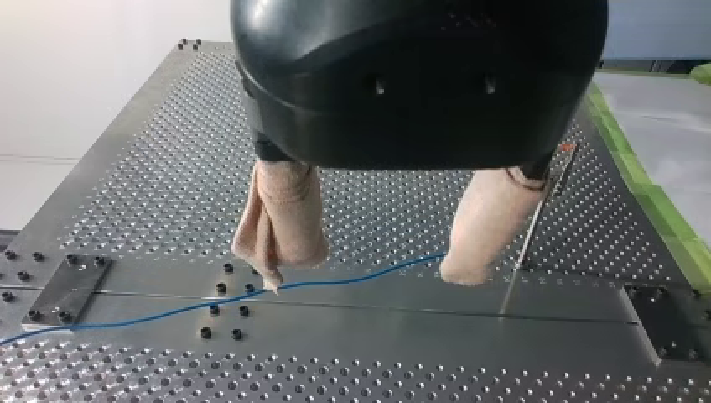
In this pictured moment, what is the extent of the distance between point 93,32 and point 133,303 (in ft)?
4.30

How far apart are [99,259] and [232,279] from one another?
5.89 inches

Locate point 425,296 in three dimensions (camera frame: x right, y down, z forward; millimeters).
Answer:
(69, 86, 556)

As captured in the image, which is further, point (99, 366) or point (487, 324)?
point (487, 324)

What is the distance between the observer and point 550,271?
23.48 inches

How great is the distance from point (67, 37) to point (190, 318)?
139.8cm

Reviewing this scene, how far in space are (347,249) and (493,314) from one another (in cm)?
18.3

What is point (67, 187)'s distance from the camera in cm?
67.3

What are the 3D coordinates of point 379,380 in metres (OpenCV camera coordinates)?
(0.017, 0.150, 0.471)

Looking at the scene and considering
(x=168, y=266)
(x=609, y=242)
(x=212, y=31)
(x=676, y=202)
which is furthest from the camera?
(x=212, y=31)

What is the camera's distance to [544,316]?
0.54 metres

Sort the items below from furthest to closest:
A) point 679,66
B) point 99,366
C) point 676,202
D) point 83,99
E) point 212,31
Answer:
point 83,99, point 212,31, point 679,66, point 676,202, point 99,366

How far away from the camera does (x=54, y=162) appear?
1.83 meters

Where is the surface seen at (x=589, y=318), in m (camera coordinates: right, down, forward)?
(0.243, 0.107, 0.544)

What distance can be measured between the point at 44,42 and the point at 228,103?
3.444ft

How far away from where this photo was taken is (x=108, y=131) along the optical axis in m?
0.79

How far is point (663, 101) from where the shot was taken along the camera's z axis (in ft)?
3.23

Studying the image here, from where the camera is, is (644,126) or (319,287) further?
(644,126)

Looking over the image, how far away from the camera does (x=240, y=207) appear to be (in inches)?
25.93

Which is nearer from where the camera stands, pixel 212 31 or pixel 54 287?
pixel 54 287

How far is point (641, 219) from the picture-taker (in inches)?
26.82

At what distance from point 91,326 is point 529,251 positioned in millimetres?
488

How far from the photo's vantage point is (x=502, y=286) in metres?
0.57
